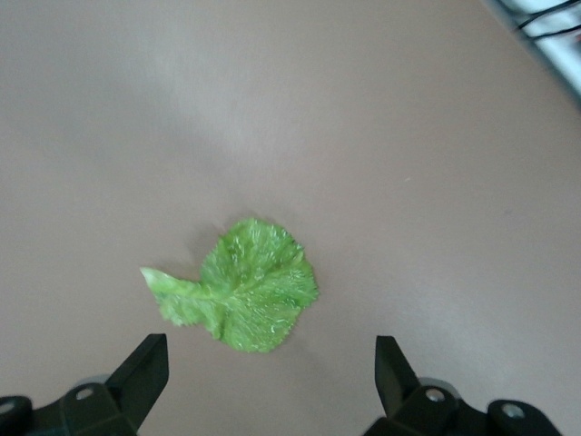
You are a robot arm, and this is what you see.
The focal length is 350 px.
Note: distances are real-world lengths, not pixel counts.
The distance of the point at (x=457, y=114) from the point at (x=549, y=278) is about 19.0 centimetres.
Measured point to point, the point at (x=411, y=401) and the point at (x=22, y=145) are 39.7 centimetres apart.
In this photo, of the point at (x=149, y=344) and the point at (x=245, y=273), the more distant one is the point at (x=245, y=273).
